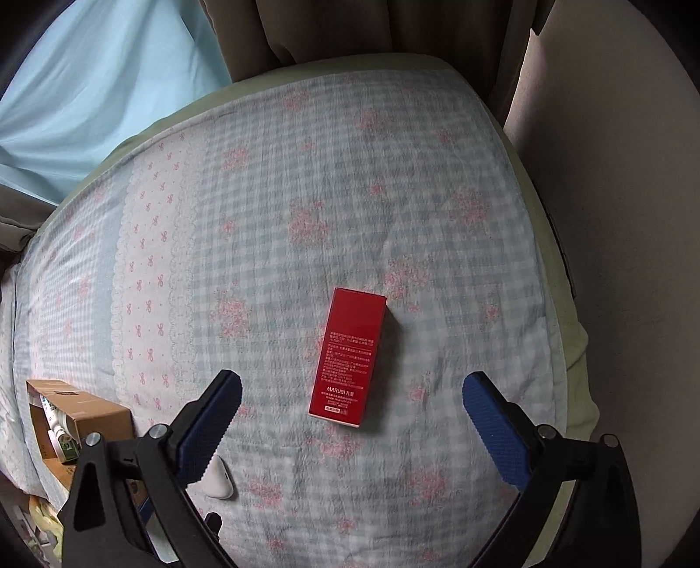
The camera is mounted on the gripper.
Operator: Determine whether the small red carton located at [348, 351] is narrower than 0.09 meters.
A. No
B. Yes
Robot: B.
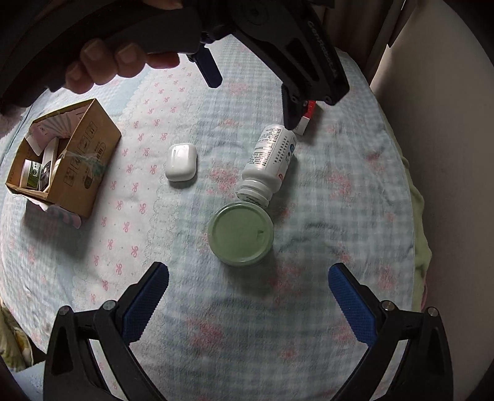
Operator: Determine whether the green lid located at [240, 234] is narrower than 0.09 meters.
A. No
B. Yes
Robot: B.
